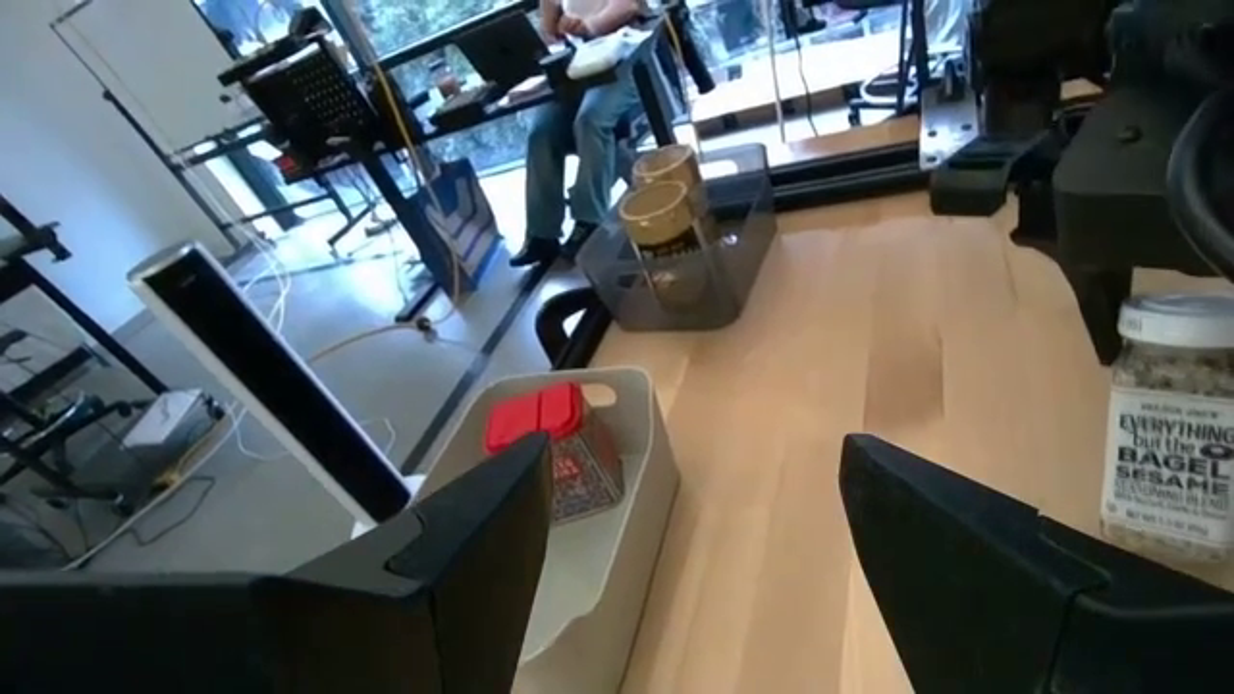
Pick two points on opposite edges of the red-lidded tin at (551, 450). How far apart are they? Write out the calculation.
Actual span ≈ 9.2 cm
Edges: (529, 394), (577, 517)
Span in the image = √((577 - 529)² + (517 - 394)²) = 132 px
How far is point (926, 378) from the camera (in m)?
0.413
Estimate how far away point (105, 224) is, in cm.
352.5
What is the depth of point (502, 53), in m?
2.247
